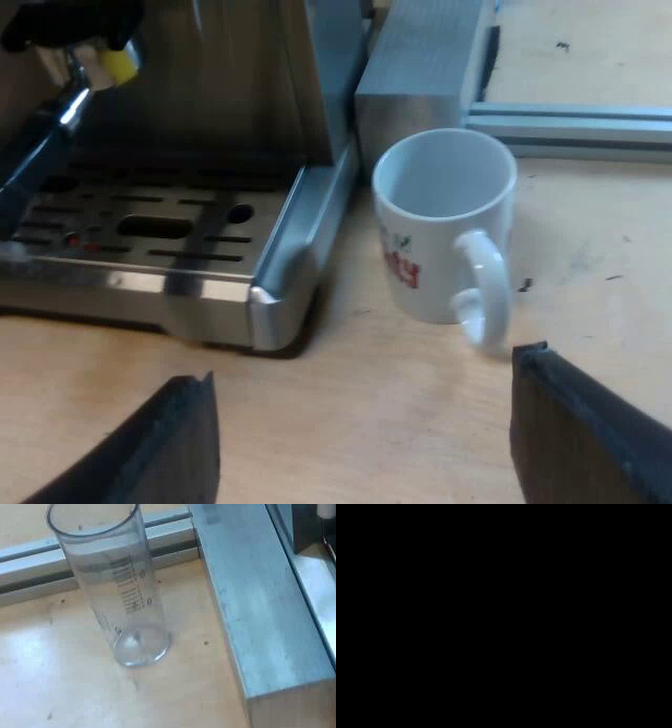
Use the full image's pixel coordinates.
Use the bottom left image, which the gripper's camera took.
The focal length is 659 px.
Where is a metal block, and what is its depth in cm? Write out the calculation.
Position in the image: (254, 611)
Edge pixels: (208, 579), (286, 557)
Apparent size = sqrt((286 - 208)^2 + (579 - 557)^2) = 81 px
Real size: about 5.2 cm
Distance from the camera = focal length * real size / apparent size = 659 * 5.2 / 81 = 42.3 cm
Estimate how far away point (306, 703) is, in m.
0.367
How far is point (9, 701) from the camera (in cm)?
44.3
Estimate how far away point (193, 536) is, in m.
0.493
